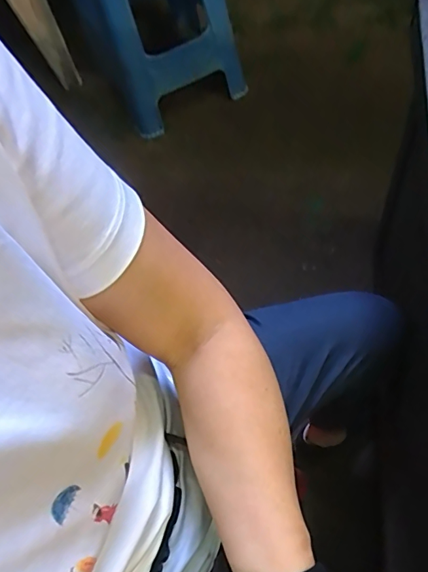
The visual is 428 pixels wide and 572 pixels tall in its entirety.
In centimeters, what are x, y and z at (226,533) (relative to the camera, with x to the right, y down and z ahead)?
(0.7, 16.6, 28.2)

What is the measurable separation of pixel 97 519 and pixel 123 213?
0.549 ft

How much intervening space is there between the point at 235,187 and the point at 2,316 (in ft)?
4.067

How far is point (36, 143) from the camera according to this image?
0.813 feet

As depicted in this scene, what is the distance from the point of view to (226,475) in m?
0.291

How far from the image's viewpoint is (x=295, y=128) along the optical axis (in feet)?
5.817

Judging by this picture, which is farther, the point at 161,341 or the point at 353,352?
the point at 353,352

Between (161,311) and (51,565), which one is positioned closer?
(51,565)

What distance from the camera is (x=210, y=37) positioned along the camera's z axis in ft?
4.514

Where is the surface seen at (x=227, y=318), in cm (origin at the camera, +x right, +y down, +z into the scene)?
(1.2, 2.6, 33.5)

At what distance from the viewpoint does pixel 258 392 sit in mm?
314

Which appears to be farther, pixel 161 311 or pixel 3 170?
pixel 161 311

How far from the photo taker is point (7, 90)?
0.246m

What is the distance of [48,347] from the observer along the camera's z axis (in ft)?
0.738

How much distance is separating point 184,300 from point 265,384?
0.080 m

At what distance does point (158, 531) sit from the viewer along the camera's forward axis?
1.012 ft

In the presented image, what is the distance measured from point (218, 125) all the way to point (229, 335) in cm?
124.5

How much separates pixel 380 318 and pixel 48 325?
1.429 ft

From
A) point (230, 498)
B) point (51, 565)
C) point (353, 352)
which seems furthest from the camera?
point (353, 352)

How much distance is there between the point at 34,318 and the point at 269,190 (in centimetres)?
118.1

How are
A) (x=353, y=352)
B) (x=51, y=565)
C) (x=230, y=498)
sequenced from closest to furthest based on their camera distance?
(x=51, y=565) → (x=230, y=498) → (x=353, y=352)

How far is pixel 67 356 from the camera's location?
0.757 feet

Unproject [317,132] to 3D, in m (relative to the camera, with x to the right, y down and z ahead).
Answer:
(0.376, -0.503, 1.698)
